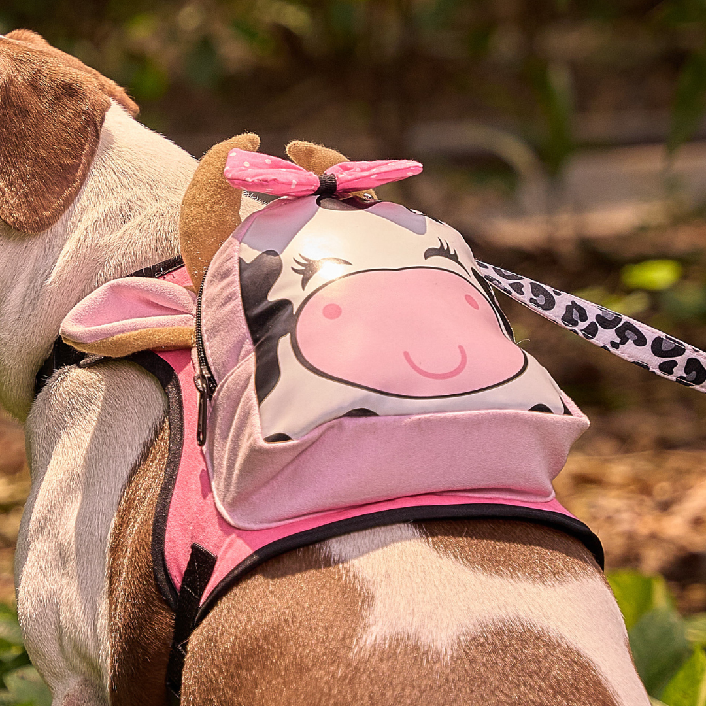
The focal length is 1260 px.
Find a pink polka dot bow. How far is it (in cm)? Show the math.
Location: (309, 182)
Edges: (223, 174), (418, 173)
Span in pixels = sqrt((418 - 223)^2 + (174 - 173)^2) = 195 px
Real span: about 9.0 cm
Distance = focal length * real span / span in pixels = 1260 * 9.0 / 195 = 58.2 cm
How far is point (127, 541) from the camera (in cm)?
58.0
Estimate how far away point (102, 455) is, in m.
0.606
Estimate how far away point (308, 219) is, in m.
0.564
